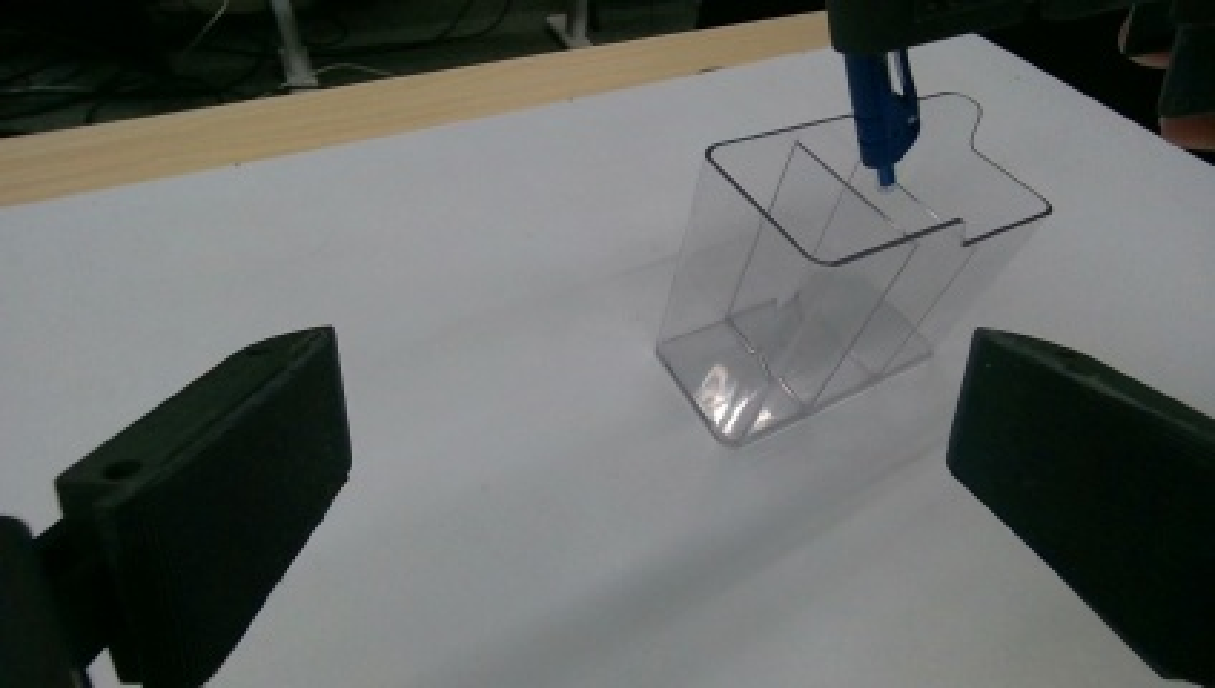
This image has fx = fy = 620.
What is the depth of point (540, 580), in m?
0.210
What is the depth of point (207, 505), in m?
0.060
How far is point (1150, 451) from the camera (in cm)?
6.5
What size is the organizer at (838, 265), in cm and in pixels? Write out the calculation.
Actual size ≈ 14.7 cm
Edges: (664, 324), (1003, 170)
Size in pixels = sqrt((1003 - 664)^2 + (324 - 170)^2) = 372 px
